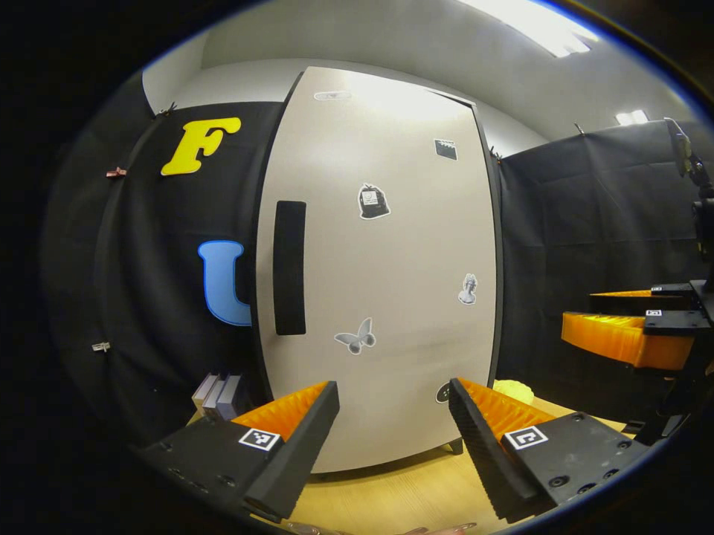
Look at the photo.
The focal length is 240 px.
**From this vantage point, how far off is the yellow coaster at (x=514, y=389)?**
I'd estimate 54.5 centimetres.

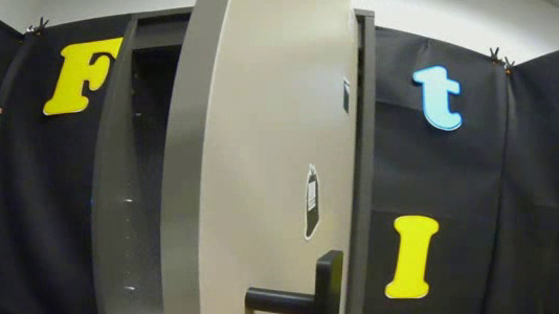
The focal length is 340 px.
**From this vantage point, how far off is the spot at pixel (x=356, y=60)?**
I'd estimate 43.5 centimetres.

